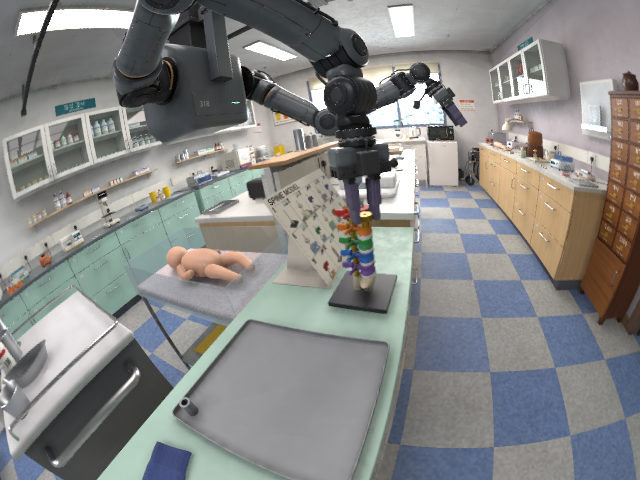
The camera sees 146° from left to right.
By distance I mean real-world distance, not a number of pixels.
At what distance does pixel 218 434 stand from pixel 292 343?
0.254 m

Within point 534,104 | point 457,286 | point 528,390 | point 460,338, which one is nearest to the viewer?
point 528,390

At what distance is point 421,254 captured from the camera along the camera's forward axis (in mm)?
2265

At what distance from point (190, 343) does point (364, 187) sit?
163.7 centimetres

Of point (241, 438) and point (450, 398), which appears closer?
point (241, 438)

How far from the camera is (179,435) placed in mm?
310

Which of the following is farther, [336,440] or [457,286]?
[457,286]

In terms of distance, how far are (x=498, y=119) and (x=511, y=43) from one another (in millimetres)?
1719

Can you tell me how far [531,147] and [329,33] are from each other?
3016 millimetres

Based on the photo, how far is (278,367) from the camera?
0.457 meters

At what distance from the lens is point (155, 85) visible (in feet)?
1.311

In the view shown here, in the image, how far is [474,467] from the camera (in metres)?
0.596

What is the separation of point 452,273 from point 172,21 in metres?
2.229

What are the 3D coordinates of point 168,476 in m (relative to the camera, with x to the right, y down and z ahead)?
(-0.249, 0.389, 0.223)

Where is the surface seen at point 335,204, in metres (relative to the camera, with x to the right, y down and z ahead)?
(0.058, -0.134, 0.935)

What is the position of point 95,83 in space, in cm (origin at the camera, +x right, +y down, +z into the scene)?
(-273.0, -190.3, 172.5)

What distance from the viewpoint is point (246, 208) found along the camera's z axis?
1445mm

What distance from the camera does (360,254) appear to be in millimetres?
574

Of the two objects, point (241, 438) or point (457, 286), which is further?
point (457, 286)

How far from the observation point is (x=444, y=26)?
2318 mm

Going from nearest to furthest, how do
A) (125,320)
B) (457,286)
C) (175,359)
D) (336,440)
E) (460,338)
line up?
(336,440) → (460,338) → (175,359) → (457,286) → (125,320)

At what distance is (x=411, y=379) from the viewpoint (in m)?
1.132

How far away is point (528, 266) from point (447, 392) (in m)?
1.523
